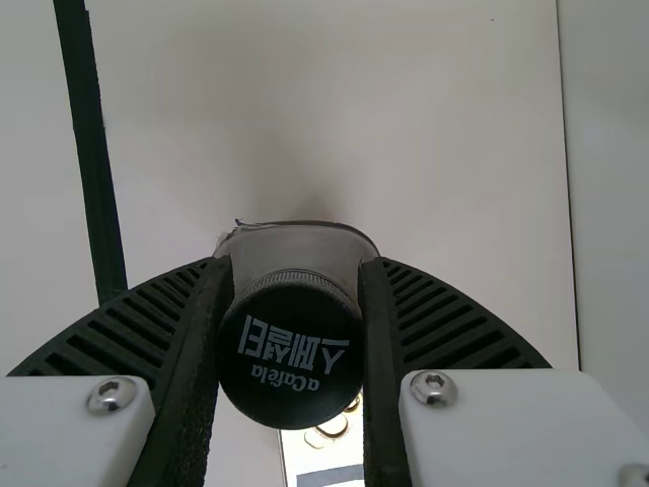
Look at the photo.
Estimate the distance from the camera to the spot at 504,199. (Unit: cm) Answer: 26.6 cm.
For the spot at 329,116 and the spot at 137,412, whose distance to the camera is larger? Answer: The spot at 329,116.
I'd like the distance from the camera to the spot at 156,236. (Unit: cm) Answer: 25.6 cm.
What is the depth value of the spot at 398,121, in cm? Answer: 25.9 cm.
